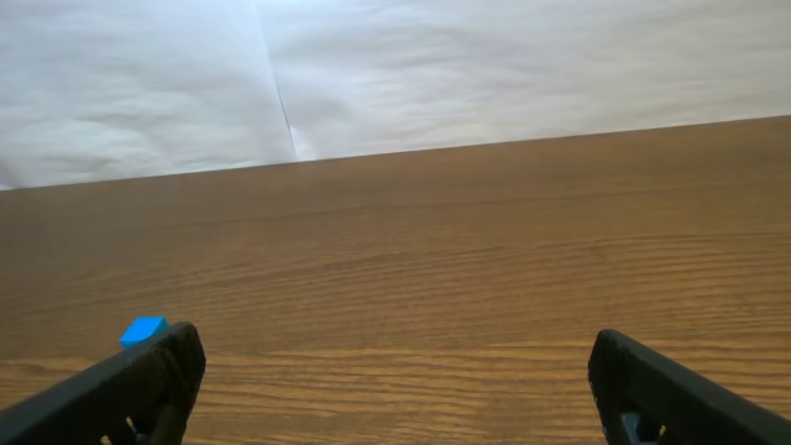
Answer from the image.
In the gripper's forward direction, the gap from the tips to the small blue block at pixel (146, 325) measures 7.2 inches.
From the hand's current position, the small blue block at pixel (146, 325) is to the left.
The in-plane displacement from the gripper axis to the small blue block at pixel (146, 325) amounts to 8.3 inches left and 6.3 inches down.
